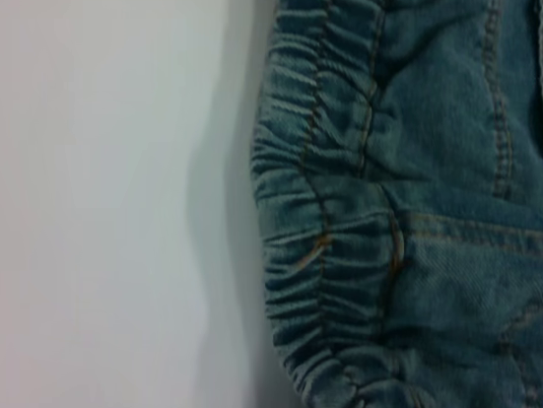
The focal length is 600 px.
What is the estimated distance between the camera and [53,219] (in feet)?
0.548

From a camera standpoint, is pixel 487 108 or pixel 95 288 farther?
pixel 487 108

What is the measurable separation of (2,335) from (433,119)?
15.6cm

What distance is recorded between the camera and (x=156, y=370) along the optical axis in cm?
17.4

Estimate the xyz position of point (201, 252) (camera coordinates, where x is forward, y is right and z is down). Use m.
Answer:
(0.186, -0.022, 0.015)

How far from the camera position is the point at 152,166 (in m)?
0.182

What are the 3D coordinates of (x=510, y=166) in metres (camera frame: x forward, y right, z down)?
(0.234, 0.092, -0.015)

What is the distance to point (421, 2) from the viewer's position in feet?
0.721

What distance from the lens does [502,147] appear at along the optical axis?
232 mm

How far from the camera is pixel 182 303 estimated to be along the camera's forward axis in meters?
0.181

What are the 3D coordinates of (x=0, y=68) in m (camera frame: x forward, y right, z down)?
(0.166, -0.075, -0.037)

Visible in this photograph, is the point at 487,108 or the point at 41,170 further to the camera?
the point at 487,108

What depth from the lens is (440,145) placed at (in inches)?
8.65

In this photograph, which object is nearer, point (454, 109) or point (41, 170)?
point (41, 170)

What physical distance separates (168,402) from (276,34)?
0.397 ft

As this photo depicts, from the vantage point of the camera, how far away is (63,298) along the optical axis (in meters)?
0.165

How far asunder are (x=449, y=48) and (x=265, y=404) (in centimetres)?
14.2

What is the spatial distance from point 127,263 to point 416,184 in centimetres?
10.3

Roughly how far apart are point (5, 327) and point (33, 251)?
0.021m

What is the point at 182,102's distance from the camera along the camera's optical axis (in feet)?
0.623
